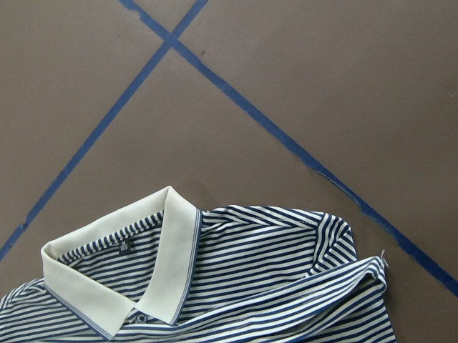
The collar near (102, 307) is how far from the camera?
Somewhere near 33.5 cm.
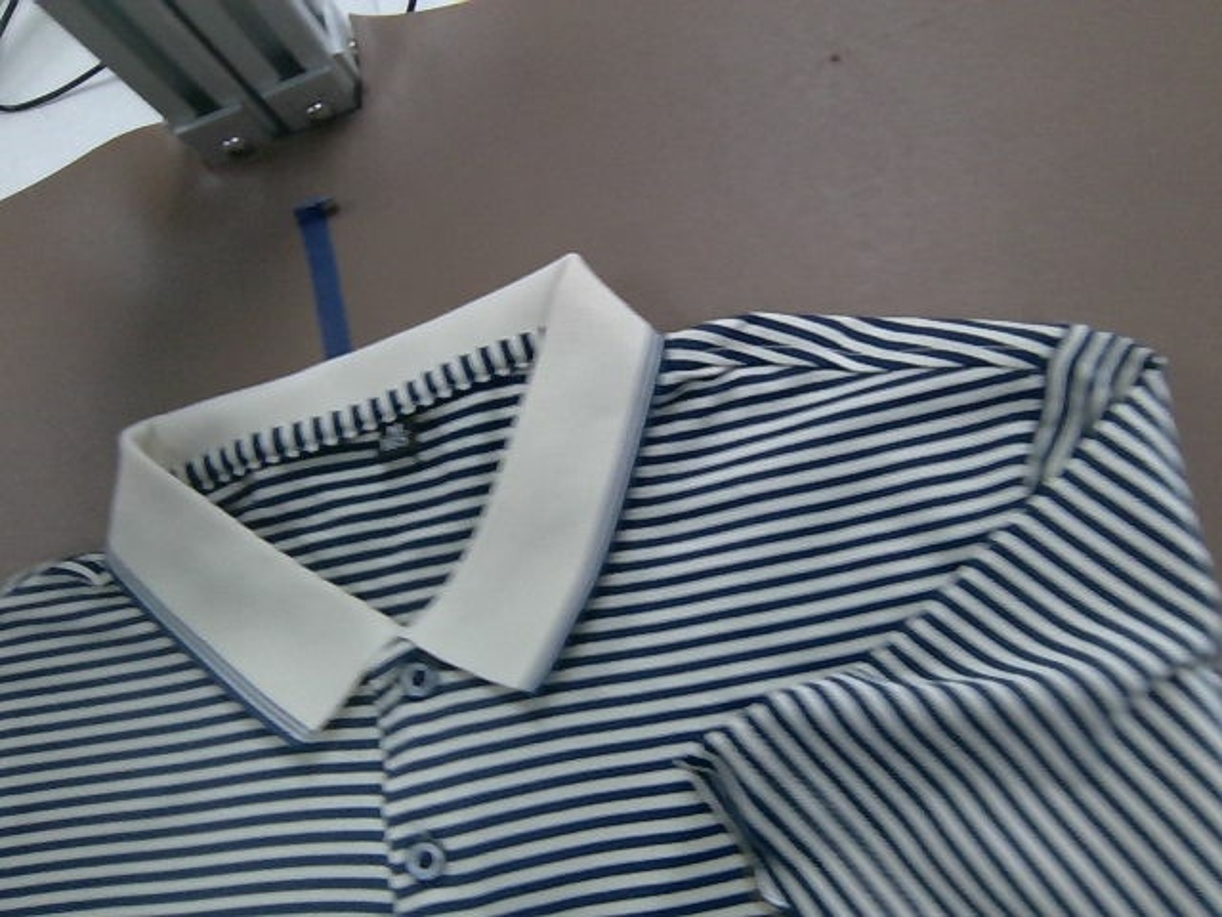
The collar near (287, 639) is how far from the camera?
Somewhere near 27.2 cm.
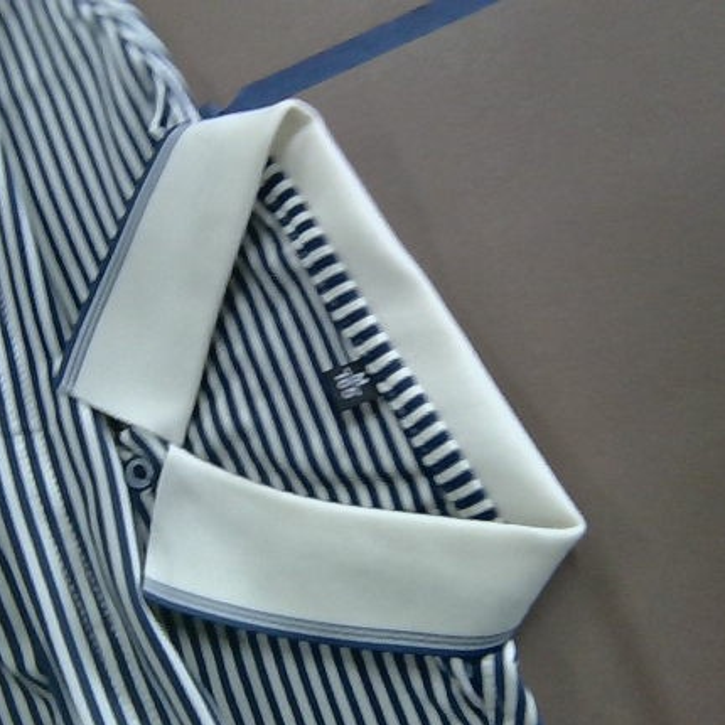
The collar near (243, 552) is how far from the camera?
Somewhere near 24.1 cm.
